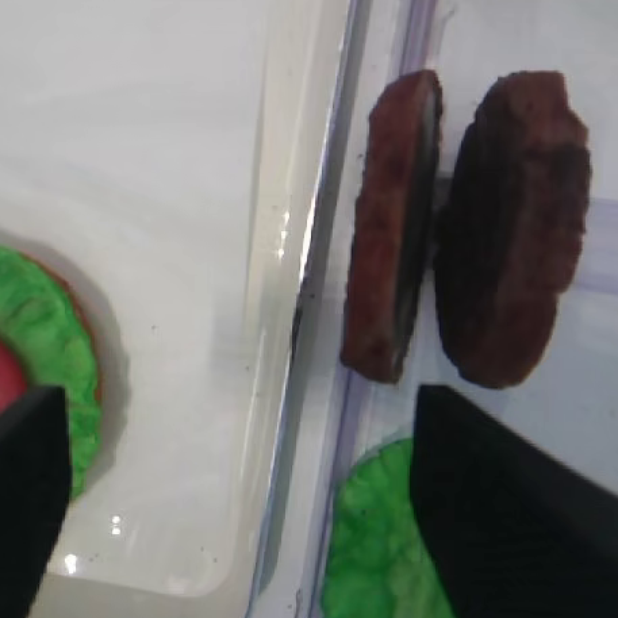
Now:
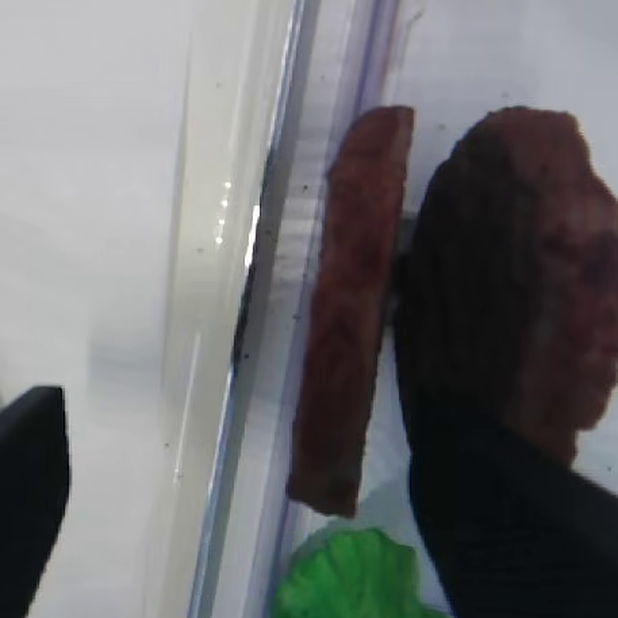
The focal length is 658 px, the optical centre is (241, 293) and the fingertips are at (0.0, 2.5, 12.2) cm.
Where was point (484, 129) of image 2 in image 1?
[495, 89]
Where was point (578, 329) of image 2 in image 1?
[548, 211]
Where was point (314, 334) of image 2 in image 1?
[358, 226]
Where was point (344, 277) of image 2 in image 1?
[378, 183]
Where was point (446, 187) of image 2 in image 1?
[471, 142]
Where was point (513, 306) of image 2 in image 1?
[506, 206]
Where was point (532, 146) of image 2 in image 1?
[523, 92]
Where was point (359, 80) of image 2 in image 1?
[402, 67]
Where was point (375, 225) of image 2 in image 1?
[401, 145]
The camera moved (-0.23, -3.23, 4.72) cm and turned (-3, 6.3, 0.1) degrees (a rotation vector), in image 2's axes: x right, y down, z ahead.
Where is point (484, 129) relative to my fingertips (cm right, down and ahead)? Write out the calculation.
In image 1: (495, 89)
Lens distortion: small
With the camera's turn undone = (495, 89) rotated by (3, -6.3, -0.1) degrees = (418, 58)
Parallax in y = 58 − 129 = -71 px
Pixels from centre = 58 − 293 = -235 px
Depth = (focal length × move down − pixels from centre × move ahead) ÷ parallax = (658 × (-3.23) − (-235) × 4.72) ÷ (-71) = (-2125.34 − (-1109.2)) ÷ (-71) = -1016.14 ÷ (-71) = 14.3 cm
Right of the camera = (x − centre x) × depth ÷ focal length = (484 − 241) × 14.3 ÷ 658 = 5.3 cm
Down from the camera = (y − centre y) × depth ÷ focal length = (129 − 293) × 14.3 ÷ 658 = -3.6 cm
From the fingertips = (right, down, depth) − fingertips = (5.3, -3.6, 14.3) − (0.0, 2.5, 12.2) = (5.3, -6.1, 2.1) cm
Would the fingertips close on that exact spot? no
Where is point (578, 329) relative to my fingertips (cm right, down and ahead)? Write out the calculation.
In image 1: (548, 211)
Lens distortion: small
With the camera's turn undone = (548, 211) rotated by (3, -6.3, -0.1) degrees = (466, 180)
Parallax in y = 180 − 329 = -149 px
Pixels from centre = 180 − 293 = -113 px
Depth = (focal length × move down − pixels from centre × move ahead) ÷ parallax = (658 × (-3.23) − (-113) × 4.72) ÷ (-149) = (-2125.34 − (-533.36)) ÷ (-149) = -1591.98 ÷ (-149) = 10.7 cm
Right of the camera = (x − centre x) × depth ÷ focal length = (578 − 241) × 10.7 ÷ 658 = 5.5 cm
Down from the camera = (y − centre y) × depth ÷ focal length = (329 − 293) × 10.7 ÷ 658 = 0.6 cm
From the fingertips = (right, down, depth) − fingertips = (5.5, 0.6, 10.7) − (0.0, 2.5, 12.2) = (5.5, -1.9, -1.5) cm
Would the fingertips close on that exact spot? no
